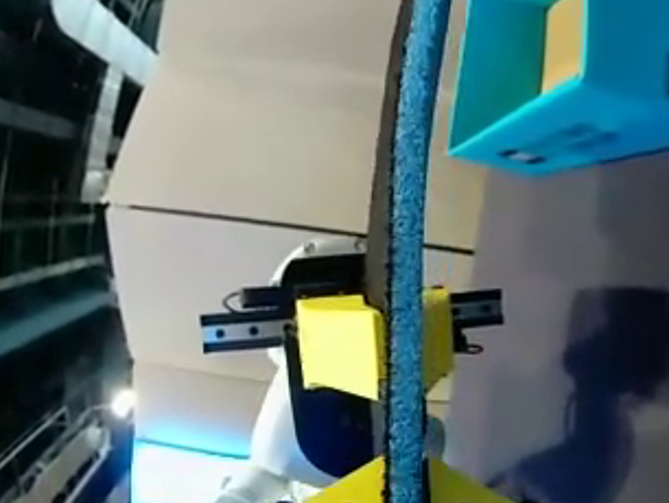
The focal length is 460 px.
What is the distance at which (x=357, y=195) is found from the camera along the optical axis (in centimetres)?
165.2

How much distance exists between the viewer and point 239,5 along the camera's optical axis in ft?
5.376

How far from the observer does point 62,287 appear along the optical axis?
5.286 m

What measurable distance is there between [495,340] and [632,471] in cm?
39.3

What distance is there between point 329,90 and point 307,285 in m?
1.653

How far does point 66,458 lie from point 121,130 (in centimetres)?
456.6

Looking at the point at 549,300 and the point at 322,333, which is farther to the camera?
the point at 549,300

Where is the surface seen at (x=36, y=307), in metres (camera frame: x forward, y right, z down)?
(4.822, -3.744, 0.582)

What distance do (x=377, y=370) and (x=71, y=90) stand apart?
6.256 metres

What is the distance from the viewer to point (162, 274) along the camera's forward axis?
1709 mm

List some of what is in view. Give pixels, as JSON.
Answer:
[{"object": "insole", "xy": [423, 84]}]

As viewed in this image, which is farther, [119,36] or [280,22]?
[119,36]

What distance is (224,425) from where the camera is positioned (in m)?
1.957

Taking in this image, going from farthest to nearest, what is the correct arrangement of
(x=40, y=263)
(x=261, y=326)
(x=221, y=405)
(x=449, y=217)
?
1. (x=40, y=263)
2. (x=221, y=405)
3. (x=449, y=217)
4. (x=261, y=326)

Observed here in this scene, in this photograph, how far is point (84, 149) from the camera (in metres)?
5.425

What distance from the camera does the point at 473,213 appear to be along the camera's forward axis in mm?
1639

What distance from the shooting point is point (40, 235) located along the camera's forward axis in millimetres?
4939

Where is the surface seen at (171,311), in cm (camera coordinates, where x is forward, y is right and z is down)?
(179.5, -67.3, 23.2)
